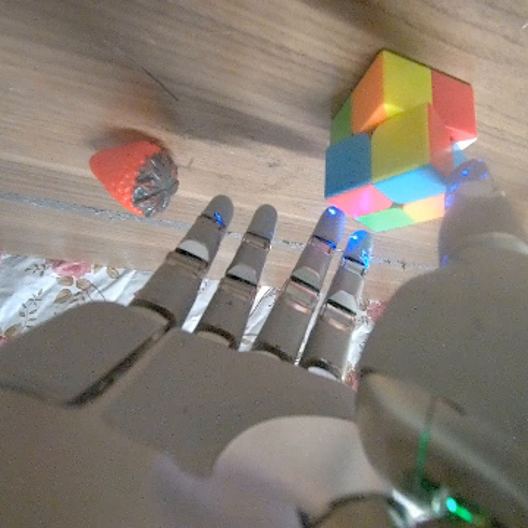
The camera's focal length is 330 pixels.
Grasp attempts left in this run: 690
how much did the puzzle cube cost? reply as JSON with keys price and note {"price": null, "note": "can't tell the price from a photo"}
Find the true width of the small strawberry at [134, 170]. 1.6 inches
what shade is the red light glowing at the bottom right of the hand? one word Green
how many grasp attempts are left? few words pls 690 grasp attempts left
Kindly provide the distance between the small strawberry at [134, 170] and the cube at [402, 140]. 5.6 inches
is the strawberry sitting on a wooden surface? Yes, on wood.
